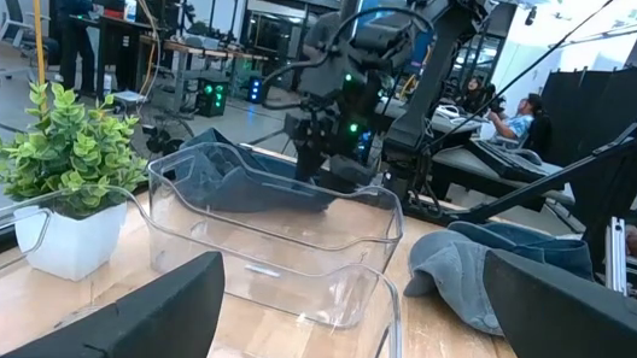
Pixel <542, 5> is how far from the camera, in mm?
Approx. 4541 mm
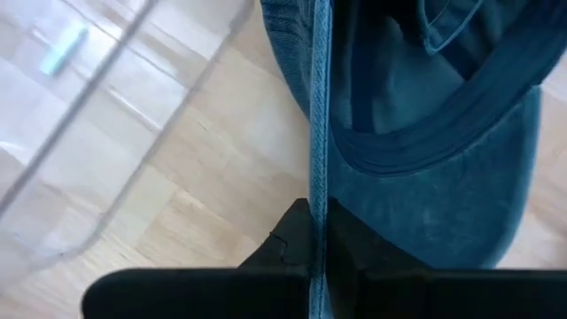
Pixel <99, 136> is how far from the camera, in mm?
Approx. 183 mm
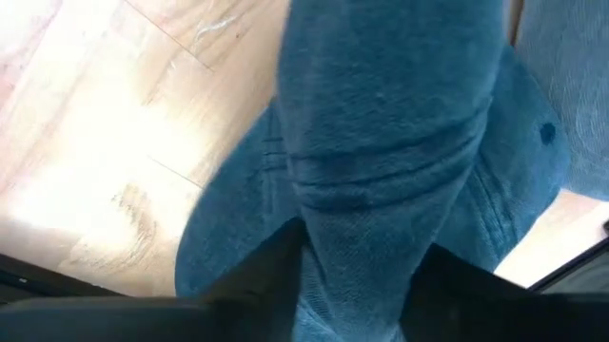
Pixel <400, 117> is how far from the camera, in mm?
Approx. 85 mm
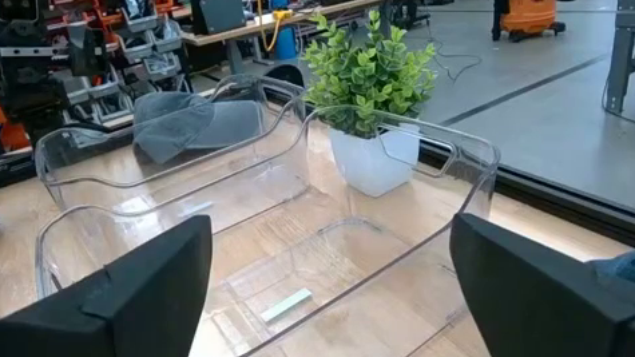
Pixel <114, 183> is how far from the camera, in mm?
Approx. 558 mm
